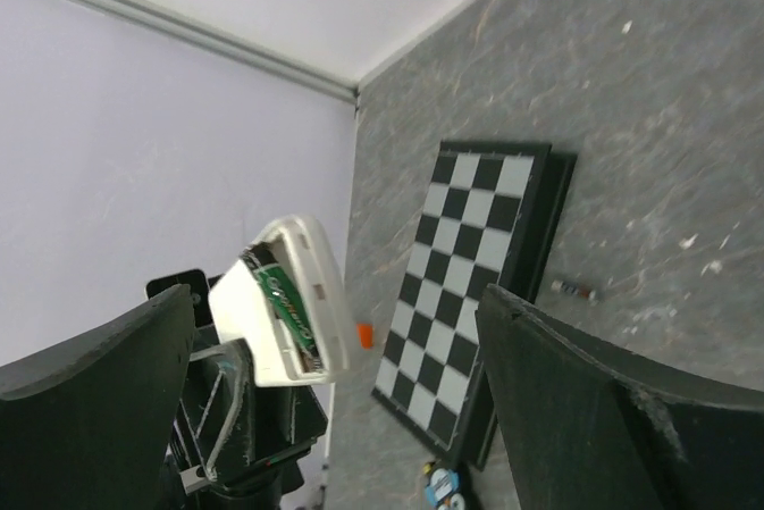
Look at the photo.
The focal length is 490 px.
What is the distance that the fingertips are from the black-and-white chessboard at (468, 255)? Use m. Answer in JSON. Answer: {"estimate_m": 0.366}
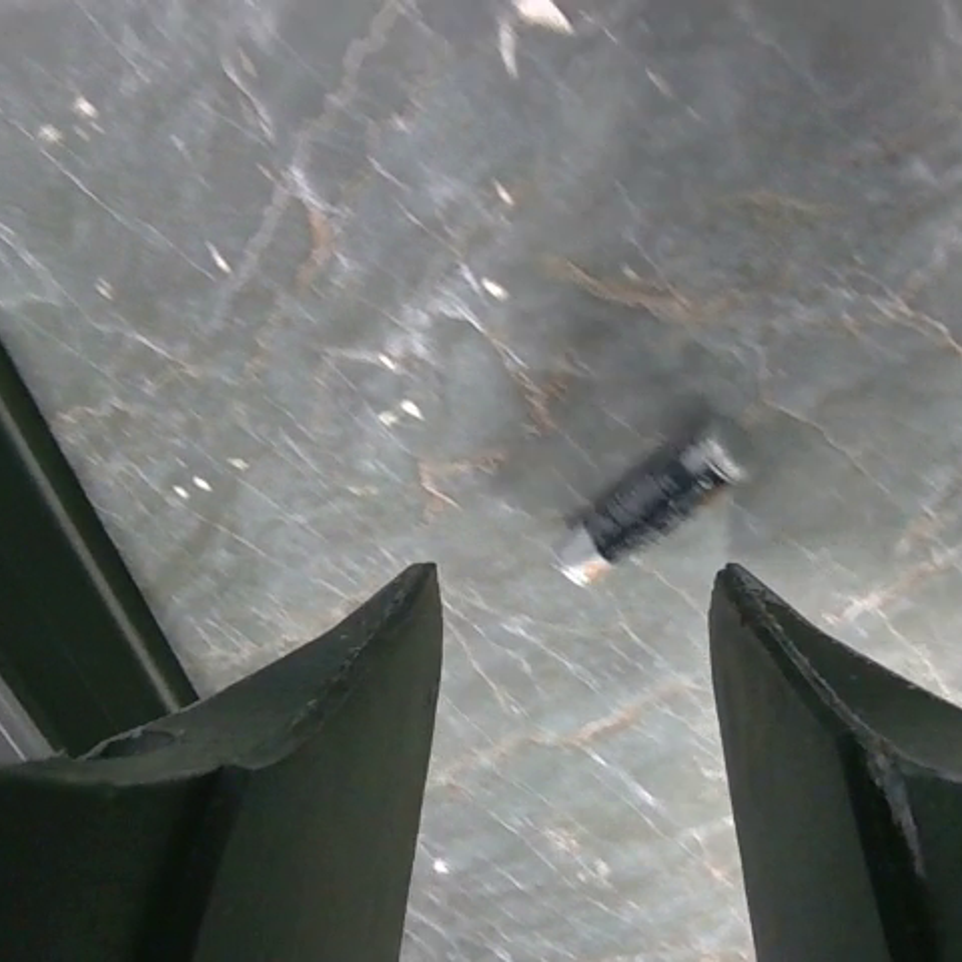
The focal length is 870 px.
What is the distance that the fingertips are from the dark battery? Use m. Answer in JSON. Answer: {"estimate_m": 0.028}
